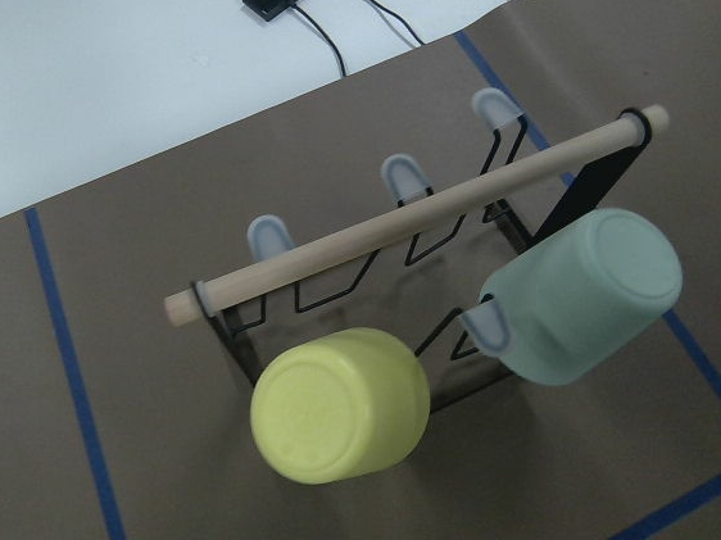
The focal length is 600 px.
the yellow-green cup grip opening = 61 mm
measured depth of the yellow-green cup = 254 mm
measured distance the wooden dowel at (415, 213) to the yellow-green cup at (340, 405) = 92 mm
